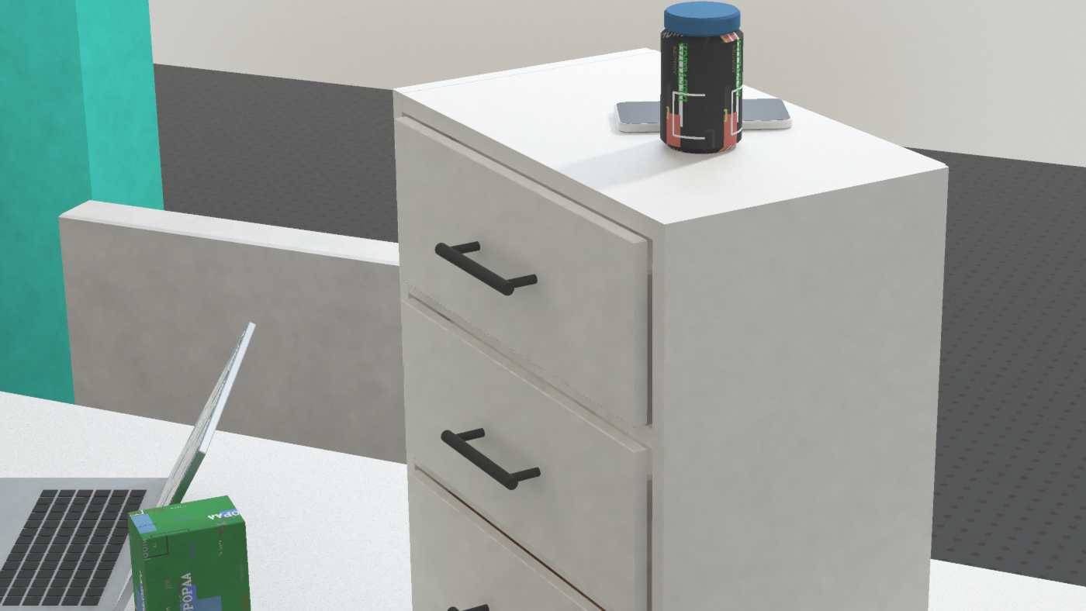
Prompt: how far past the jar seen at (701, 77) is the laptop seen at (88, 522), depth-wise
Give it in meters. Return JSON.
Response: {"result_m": 0.59}

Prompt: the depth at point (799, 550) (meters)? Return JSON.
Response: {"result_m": 1.93}

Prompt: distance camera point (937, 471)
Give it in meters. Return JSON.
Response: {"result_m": 4.62}

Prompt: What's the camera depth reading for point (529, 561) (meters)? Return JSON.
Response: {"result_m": 2.05}

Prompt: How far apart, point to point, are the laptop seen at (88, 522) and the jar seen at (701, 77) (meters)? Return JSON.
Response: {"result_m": 0.93}

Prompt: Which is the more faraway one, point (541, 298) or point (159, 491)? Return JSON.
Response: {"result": "point (159, 491)"}

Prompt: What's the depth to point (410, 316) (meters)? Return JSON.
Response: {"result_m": 2.16}

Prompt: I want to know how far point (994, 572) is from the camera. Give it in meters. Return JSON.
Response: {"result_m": 2.39}

